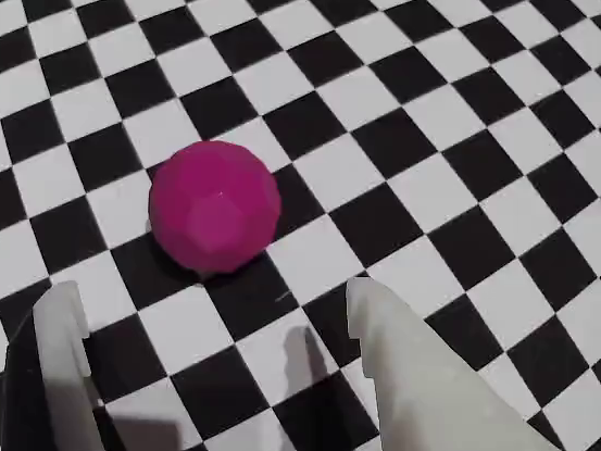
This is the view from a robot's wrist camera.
How much is the width of the small magenta-pink faceted ball seen at (215,202)? A rough figure will do. 3 centimeters.
